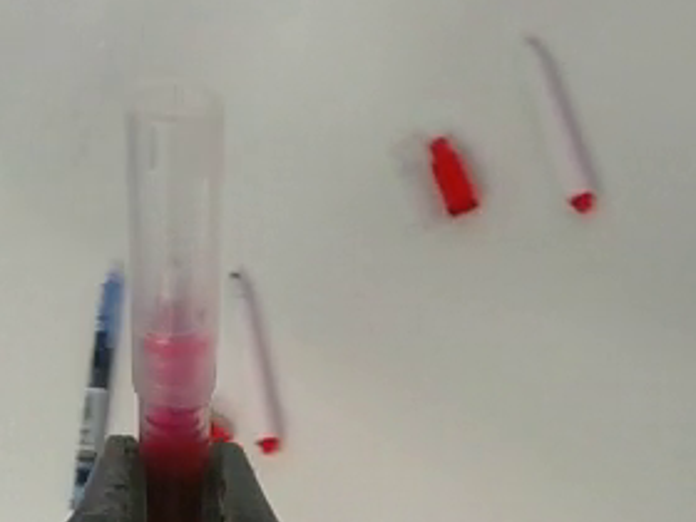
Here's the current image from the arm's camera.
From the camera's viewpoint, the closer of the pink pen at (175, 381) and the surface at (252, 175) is the pink pen at (175, 381).
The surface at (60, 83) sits 52.7cm from the camera.
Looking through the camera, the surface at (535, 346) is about 39.3cm away.
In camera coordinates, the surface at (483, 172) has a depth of 42.7cm.
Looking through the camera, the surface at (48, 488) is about 43.8cm away.
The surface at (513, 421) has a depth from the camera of 38.4cm.
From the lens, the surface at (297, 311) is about 43.1cm away.
